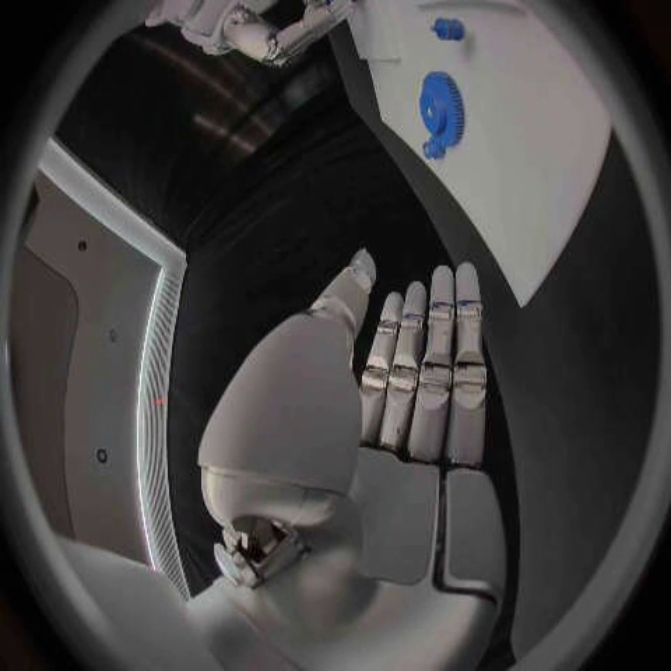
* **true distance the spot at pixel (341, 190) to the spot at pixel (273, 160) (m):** 0.62
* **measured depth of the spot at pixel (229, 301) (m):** 0.92
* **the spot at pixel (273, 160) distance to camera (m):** 1.02
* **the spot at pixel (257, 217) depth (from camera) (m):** 1.00
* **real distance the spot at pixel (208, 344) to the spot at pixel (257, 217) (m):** 0.66
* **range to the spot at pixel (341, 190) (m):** 0.82
